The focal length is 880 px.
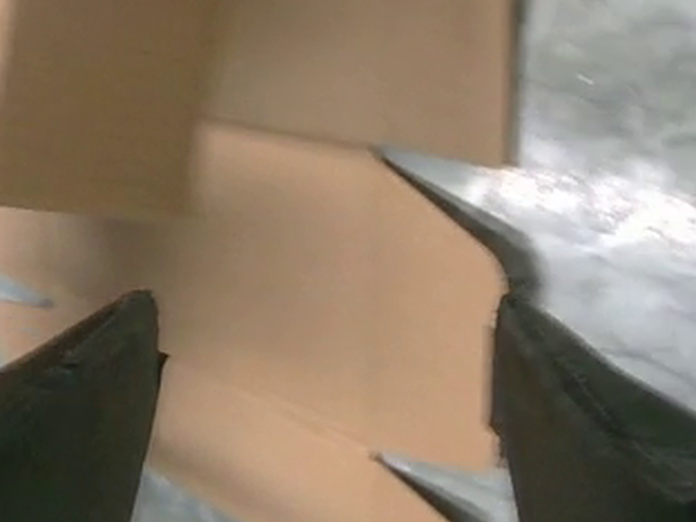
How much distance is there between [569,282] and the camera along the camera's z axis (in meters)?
0.198

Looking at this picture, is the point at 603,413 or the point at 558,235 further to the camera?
the point at 558,235

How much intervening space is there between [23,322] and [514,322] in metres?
0.314

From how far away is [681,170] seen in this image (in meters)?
0.173

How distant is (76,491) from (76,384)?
1.3 centimetres

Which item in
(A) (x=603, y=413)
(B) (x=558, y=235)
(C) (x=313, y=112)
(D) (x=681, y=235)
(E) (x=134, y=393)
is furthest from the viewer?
(C) (x=313, y=112)

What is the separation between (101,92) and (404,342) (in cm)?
11.4

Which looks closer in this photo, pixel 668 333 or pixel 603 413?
pixel 603 413

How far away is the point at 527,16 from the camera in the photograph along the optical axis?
0.614 feet

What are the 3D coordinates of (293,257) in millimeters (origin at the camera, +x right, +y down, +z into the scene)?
(-16, -1, 261)

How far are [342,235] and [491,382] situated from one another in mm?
58

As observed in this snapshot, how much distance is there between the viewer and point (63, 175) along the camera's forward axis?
0.155 meters

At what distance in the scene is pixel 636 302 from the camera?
18.8 cm

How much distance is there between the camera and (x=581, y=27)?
0.589 feet

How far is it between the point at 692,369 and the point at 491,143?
0.066 meters

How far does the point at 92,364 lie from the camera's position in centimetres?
11.4

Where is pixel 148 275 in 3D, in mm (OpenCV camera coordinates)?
(-72, 5, 318)

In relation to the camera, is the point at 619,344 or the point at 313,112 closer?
the point at 619,344

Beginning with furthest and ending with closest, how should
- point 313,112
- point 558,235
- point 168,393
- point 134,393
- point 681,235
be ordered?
1. point 168,393
2. point 313,112
3. point 558,235
4. point 681,235
5. point 134,393

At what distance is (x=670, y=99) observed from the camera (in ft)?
0.560

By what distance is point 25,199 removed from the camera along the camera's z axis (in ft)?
0.502

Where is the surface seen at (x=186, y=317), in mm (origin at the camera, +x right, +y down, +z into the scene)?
(-56, 19, 306)

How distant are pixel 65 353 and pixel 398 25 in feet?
0.425
